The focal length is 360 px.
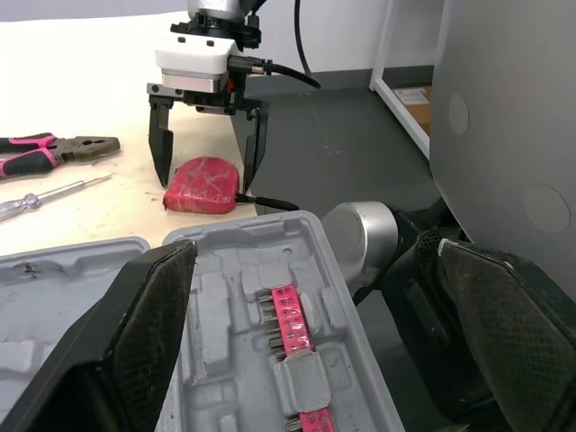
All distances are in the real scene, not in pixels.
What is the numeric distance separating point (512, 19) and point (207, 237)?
0.22 metres

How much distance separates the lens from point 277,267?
0.25 meters

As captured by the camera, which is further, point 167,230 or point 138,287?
point 167,230

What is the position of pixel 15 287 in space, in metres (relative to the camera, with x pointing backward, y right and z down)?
(-0.240, -0.190, 0.048)

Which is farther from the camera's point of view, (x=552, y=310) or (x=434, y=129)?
(x=434, y=129)

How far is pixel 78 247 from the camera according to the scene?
9.69 inches

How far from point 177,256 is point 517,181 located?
6.16 inches

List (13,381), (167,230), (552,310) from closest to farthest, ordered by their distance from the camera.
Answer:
(552,310) < (13,381) < (167,230)

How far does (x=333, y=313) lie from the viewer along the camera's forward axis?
23.2 centimetres

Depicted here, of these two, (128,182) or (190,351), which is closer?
(190,351)

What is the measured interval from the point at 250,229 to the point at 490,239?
160mm

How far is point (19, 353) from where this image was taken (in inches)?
8.06

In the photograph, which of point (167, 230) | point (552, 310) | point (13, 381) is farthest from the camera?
point (167, 230)

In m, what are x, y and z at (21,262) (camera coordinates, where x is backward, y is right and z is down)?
(-0.239, -0.185, 0.030)

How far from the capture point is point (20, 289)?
24.0 centimetres

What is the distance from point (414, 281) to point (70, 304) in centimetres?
25.4

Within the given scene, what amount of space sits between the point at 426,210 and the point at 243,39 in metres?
0.26

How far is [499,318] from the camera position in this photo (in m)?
0.07

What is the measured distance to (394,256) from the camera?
14.46 inches

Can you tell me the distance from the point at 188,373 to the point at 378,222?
0.24 meters

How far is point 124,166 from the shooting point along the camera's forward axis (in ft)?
1.10

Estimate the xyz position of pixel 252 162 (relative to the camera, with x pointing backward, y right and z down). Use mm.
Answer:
(-300, -33, -47)

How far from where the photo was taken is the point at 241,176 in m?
0.33
